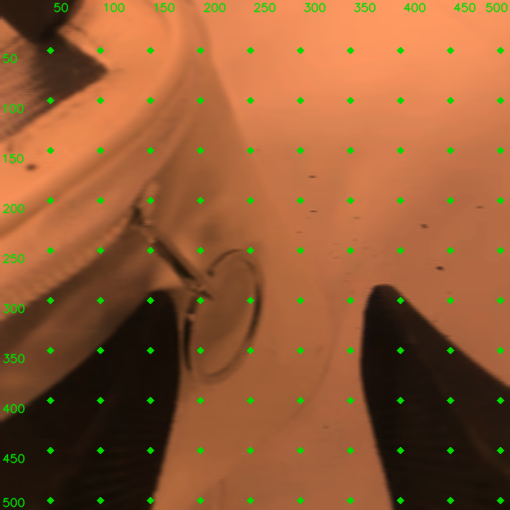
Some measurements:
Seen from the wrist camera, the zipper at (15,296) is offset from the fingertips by 1.5in to the left.
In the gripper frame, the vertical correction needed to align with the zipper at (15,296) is 1.2in up.
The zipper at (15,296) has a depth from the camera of 3.1in.
